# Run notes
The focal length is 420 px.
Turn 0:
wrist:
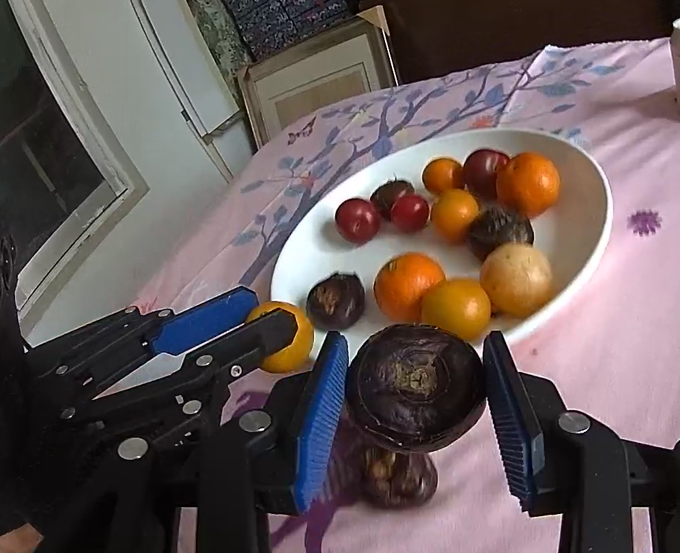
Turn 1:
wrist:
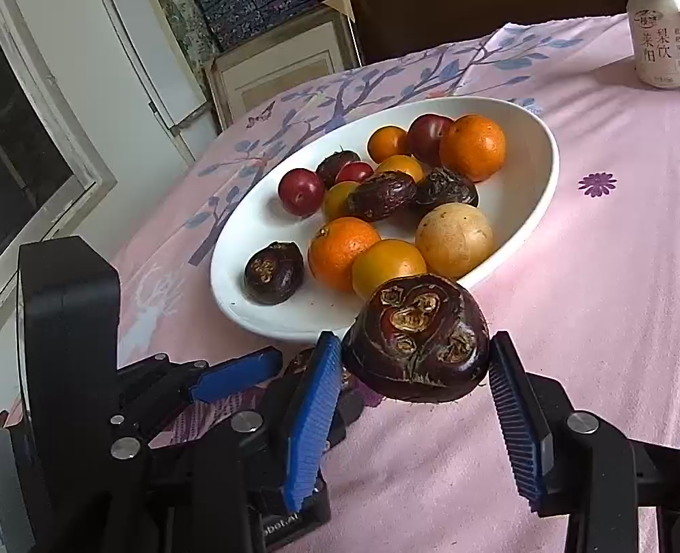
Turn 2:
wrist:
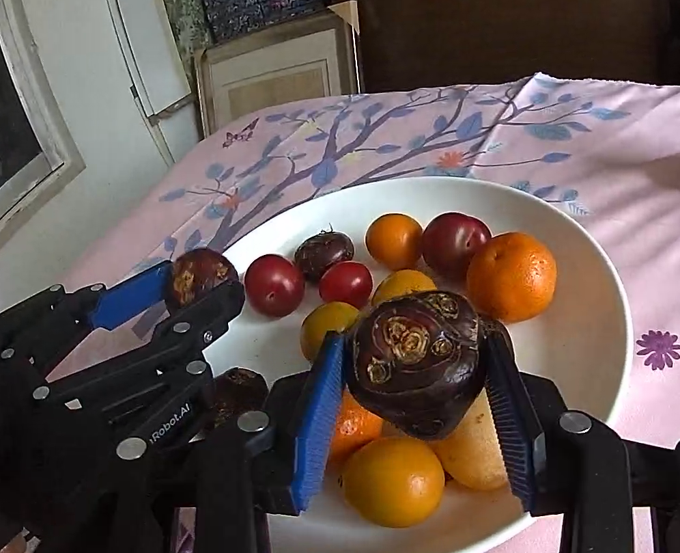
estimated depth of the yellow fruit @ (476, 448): 0.138 m.
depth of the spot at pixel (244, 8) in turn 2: 1.223 m.
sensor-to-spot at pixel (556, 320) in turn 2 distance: 0.192 m.
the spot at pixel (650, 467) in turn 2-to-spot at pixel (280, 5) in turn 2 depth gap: 1.104 m.
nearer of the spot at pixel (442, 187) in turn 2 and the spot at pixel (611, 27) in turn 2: The spot at pixel (442, 187) in turn 2.
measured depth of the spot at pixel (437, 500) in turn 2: 0.137 m.
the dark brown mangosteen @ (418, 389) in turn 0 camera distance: 0.112 m.
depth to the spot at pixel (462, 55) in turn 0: 1.032 m.
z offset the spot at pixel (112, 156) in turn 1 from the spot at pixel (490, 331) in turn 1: 1.044 m.
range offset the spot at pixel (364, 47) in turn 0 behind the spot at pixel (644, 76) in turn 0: 0.793 m.
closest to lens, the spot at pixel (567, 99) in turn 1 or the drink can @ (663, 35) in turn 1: The drink can @ (663, 35) in turn 1.
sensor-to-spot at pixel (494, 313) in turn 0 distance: 0.226 m.
